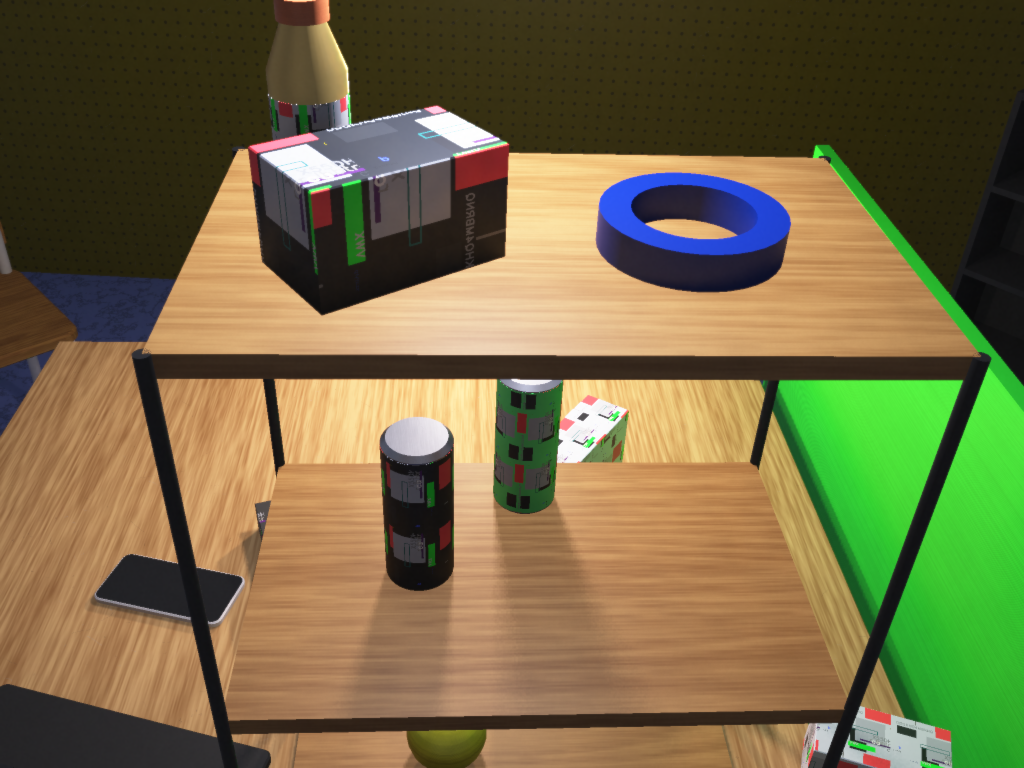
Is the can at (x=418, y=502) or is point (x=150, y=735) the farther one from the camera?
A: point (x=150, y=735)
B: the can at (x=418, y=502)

A: point (x=150, y=735)

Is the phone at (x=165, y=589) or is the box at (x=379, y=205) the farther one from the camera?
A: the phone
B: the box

A: the phone

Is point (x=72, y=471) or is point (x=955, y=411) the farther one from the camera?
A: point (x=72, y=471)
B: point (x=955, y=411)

A: point (x=72, y=471)

